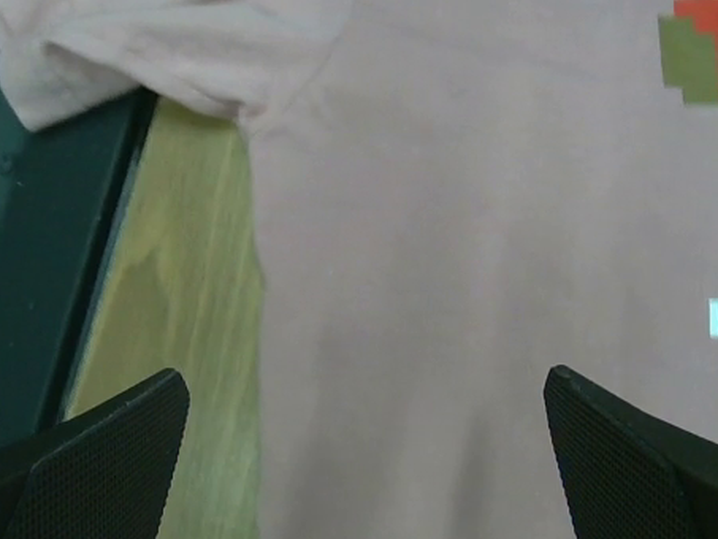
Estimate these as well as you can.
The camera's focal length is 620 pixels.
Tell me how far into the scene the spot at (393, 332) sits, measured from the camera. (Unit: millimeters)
220 millimeters
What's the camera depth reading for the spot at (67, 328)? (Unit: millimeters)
238 millimeters
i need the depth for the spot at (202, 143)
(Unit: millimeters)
245 millimeters
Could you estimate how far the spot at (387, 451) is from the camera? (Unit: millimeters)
213 millimeters
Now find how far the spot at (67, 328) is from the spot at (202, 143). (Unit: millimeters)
87 millimeters
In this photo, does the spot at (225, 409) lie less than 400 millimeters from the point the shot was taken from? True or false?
True
